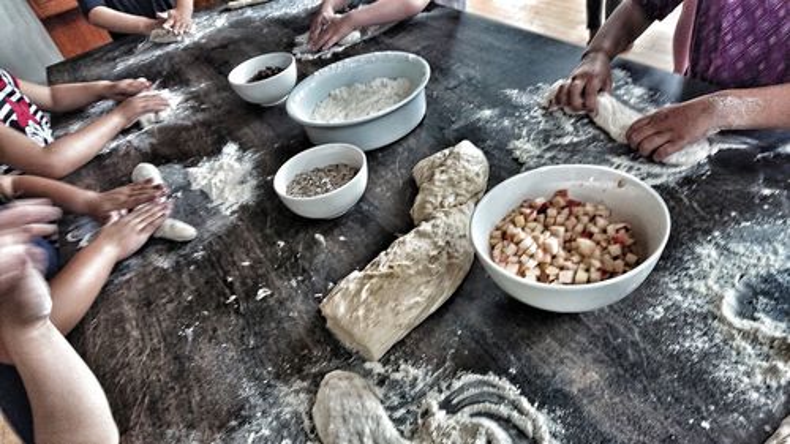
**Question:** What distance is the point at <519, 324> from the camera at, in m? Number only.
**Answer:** 0.743

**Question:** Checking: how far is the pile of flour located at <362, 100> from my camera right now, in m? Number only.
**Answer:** 1.155

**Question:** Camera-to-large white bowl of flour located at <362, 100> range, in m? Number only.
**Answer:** 1.155

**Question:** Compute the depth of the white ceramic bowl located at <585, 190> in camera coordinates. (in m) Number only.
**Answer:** 0.830

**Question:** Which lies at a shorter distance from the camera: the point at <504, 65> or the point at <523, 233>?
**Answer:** point at <523, 233>

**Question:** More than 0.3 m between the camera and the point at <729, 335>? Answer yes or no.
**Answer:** yes

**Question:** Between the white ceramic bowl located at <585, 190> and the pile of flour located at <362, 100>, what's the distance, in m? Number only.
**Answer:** 0.482

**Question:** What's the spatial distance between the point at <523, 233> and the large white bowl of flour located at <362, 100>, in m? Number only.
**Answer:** 0.491

